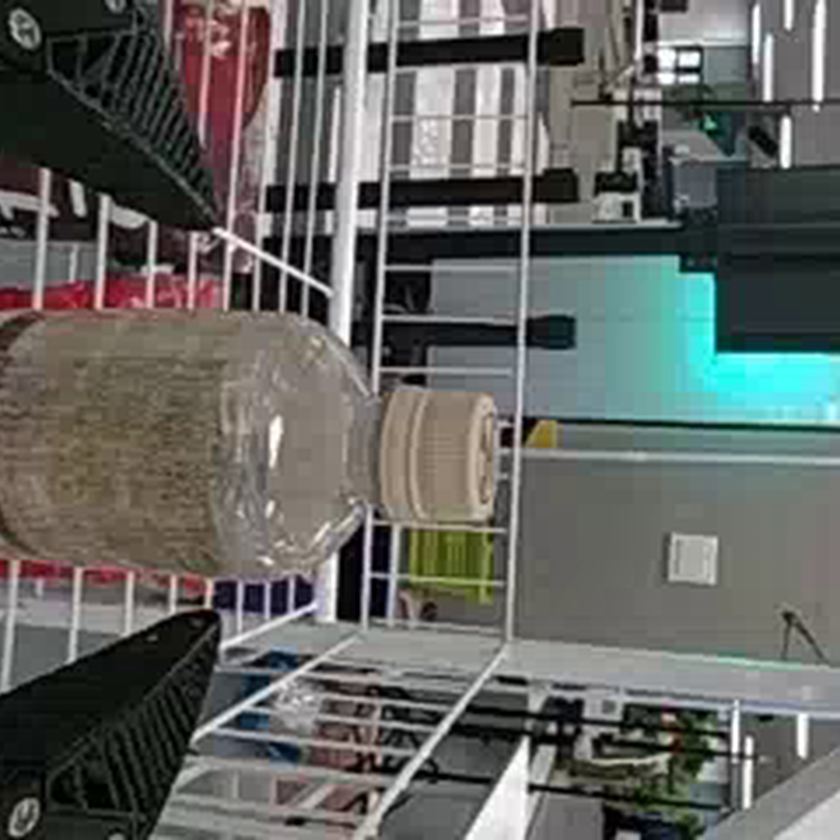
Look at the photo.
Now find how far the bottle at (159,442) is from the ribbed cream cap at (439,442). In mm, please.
56 mm

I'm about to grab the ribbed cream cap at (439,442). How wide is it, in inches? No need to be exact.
1 in

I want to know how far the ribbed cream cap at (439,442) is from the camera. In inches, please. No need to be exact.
6 in

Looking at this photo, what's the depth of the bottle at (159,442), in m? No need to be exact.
0.15 m

